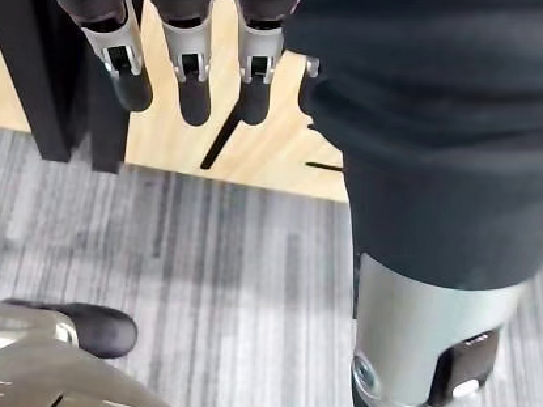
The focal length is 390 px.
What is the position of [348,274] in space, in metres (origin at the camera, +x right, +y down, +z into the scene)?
(0.140, 0.131, 0.741)

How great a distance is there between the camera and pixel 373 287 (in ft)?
0.303

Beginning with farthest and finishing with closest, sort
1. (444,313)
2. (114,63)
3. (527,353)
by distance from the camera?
(527,353) > (114,63) > (444,313)

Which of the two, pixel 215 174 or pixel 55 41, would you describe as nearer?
pixel 55 41

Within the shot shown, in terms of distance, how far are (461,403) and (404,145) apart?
0.237 ft

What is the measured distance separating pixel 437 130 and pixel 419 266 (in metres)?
0.029

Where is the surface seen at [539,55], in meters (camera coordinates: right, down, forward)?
(0.032, -0.018, 0.052)

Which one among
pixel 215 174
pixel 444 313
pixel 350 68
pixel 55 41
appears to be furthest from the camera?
pixel 215 174

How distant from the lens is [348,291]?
0.731 m

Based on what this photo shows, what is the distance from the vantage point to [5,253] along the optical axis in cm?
55.2

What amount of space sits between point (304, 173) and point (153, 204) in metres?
0.264

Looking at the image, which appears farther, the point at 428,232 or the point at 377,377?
the point at 377,377

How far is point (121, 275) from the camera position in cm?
59.8

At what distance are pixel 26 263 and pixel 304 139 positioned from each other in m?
0.442

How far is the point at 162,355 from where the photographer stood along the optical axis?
58.4 cm

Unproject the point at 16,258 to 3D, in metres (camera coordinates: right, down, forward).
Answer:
(-0.379, 0.082, 0.555)

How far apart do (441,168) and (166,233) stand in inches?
24.38

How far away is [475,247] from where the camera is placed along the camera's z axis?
74 mm

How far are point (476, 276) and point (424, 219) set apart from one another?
0.016 metres

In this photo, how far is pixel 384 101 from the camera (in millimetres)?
65

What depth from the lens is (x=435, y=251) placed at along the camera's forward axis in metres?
0.077

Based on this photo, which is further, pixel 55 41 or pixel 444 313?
pixel 55 41

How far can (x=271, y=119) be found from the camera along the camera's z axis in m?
0.431
